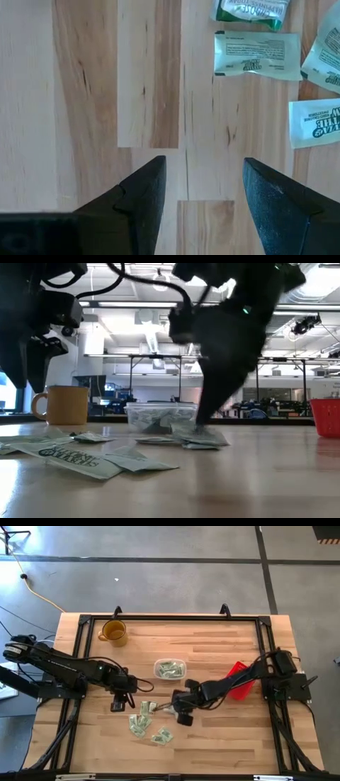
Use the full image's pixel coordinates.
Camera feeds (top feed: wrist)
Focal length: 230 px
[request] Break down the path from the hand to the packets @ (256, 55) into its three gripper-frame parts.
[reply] Right by 39 mm, up by 49 mm and forward by 76 mm
